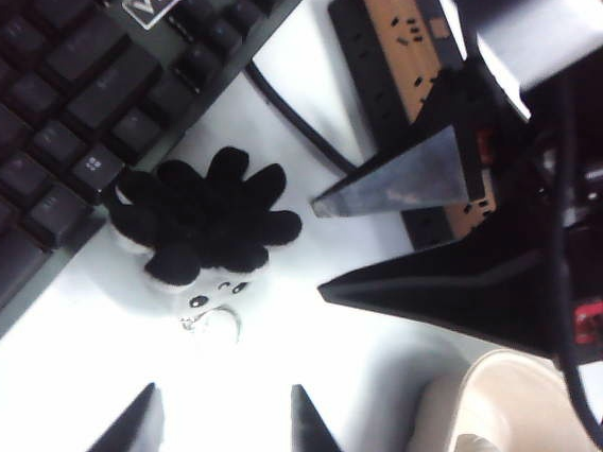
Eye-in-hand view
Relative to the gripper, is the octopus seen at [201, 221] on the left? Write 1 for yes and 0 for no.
1

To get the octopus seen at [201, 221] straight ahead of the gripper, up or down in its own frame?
Down.

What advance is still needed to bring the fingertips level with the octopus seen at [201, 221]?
11.2 cm.

